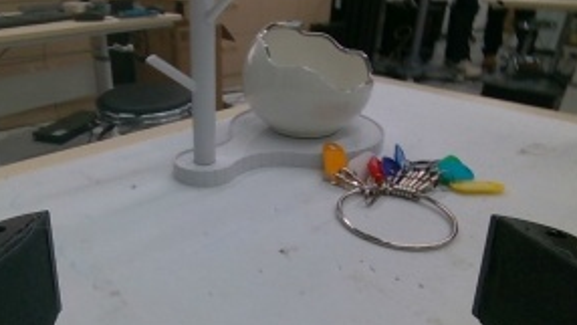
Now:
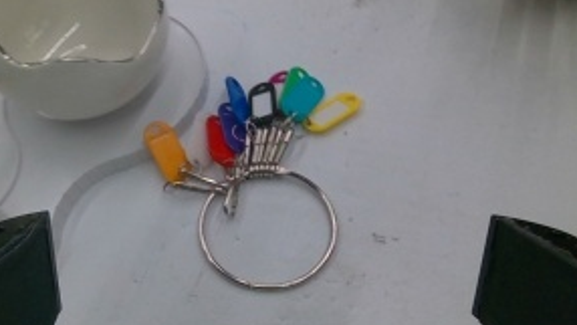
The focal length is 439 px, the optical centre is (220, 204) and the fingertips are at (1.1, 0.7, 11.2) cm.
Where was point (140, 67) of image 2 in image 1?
[339, 108]
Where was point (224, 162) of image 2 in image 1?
[375, 178]
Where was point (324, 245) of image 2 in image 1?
[440, 238]
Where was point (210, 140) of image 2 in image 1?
[370, 165]
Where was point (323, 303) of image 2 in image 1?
[427, 266]
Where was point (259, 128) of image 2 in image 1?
[411, 170]
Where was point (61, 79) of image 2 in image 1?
[293, 82]
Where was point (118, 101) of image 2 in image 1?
[314, 125]
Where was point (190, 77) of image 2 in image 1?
[368, 139]
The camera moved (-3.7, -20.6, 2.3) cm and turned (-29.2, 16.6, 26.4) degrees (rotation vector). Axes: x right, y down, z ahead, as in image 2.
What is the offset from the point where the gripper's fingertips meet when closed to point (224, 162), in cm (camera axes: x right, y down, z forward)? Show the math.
Same point in image 1: (375, 178)
Lens distortion: small
Without the rotation = (375, 178) rotated by (29.2, -16.6, -26.4) degrees = (172, -113)
Disparity in y = -113 - 162 = -275 px
Pixels from centre = -113 - 204 = -317 px
Depth = (focal length × move down - pixels from centre × move ahead) / disparity = (439 × (-20.6) - (-317) × 2.3) / (-275) = (-9043.4 - (-729.1)) / (-275) = -8314.3 / (-275) = 30.2 cm
Right of the camera = (x - centre x) × depth / focal length = (224 - 220) × 30.2 / 439 = 0.3 cm
Down from the camera = (y - centre y) × depth / focal length = (162 - 204) × 30.2 / 439 = -2.9 cm
From the fingertips = (right, down, depth) - fingertips = (0.3, -2.9, 30.2) - (1.1, 0.7, 11.2) = (-0.8, -3.6, 19.0) cm
Between the fingers? no
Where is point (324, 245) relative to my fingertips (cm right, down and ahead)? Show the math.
Same point in image 1: (440, 238)
Lens distortion: small
Without the rotation = (440, 238) rotated by (29.2, -16.6, -26.4) degrees = (258, -66)
Disparity in y = -66 - 245 = -311 px
Pixels from centre = -66 - 204 = -270 px
Depth = (focal length × move down - pixels from centre × move ahead) / disparity = (439 × (-20.6) - (-270) × 2.3) / (-311) = (-9043.4 - (-621)) / (-311) = -8422.4 / (-311) = 27.1 cm
Right of the camera = (x - centre x) × depth / focal length = (324 - 220) × 27.1 / 439 = 6.4 cm
Down from the camera = (y - centre y) × depth / focal length = (245 - 204) × 27.1 / 439 = 2.5 cm
From the fingertips = (right, down, depth) - fingertips = (6.4, 2.5, 27.1) - (1.1, 0.7, 11.2) = (5.3, 1.8, 15.9) cm
Between the fingers? no
